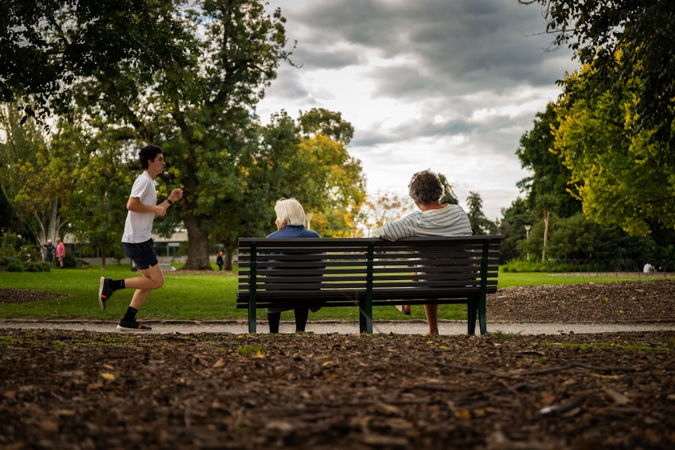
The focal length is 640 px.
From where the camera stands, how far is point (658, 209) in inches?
842

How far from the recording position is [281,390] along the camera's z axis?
3.33 meters

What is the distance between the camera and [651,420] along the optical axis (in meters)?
2.78

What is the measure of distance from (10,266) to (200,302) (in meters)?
17.4

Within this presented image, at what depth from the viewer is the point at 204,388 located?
337cm

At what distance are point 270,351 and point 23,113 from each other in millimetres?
50000

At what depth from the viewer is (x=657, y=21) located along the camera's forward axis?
8.19 m

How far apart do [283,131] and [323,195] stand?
36.9 feet

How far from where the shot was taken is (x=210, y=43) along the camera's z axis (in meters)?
30.0

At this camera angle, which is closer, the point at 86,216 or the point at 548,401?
the point at 548,401

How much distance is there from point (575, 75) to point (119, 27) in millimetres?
19777

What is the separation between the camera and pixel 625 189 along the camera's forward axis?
69.8 ft

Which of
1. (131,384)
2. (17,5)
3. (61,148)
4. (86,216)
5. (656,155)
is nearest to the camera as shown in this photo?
(131,384)

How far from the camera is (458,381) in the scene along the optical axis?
353 cm

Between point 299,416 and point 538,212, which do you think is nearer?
point 299,416

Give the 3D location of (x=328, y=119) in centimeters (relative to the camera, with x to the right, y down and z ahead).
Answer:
(-85, -993, 6009)

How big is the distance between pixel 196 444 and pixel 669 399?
232 cm

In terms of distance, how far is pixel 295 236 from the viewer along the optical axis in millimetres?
7027

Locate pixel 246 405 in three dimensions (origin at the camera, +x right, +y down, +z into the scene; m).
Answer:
(-0.43, 0.85, 3.02)

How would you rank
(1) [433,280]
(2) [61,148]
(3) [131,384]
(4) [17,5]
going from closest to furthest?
(3) [131,384] < (1) [433,280] < (4) [17,5] < (2) [61,148]

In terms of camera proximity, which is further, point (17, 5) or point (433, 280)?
point (17, 5)

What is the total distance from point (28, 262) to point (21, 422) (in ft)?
87.5

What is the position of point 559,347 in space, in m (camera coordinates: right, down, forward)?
(1.71, 0.94, 4.93)
